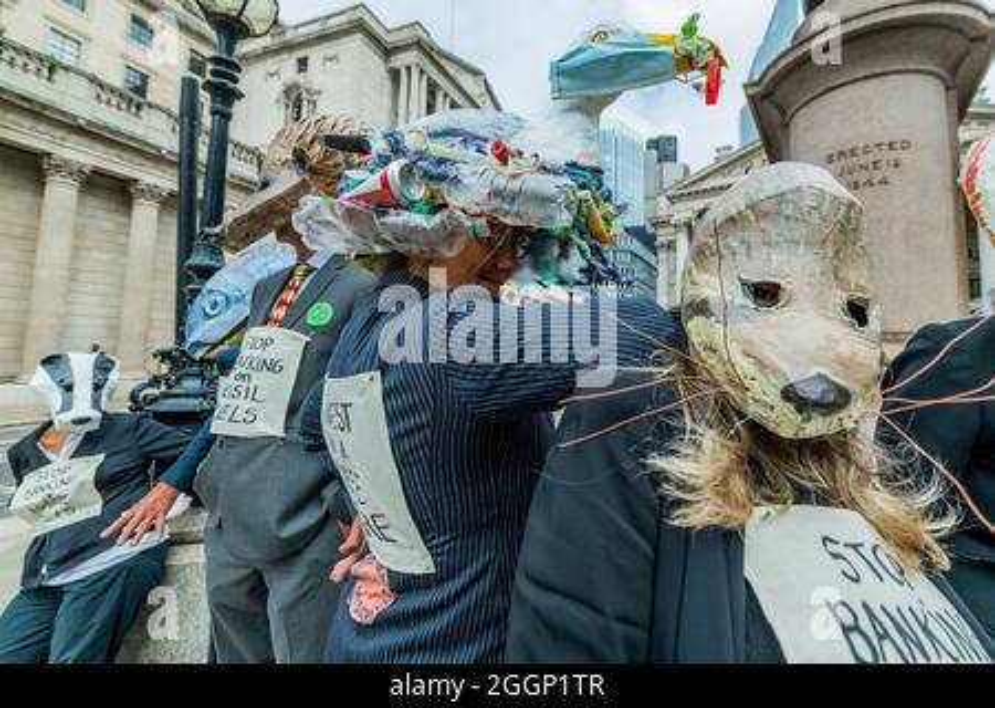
**Question:** Along whichever side is longest, how long is the animal mask at (786,302)? [inches]
**Answer:** roughly 11.7 in

**Question:** Do you know how wide the animal mask at (786,302) is? [inches]
**Answer:** roughly 8.3 in

**Question:** farther from camera: the plastic waste headdress or the animal mask at (786,302)?
**Answer:** the plastic waste headdress

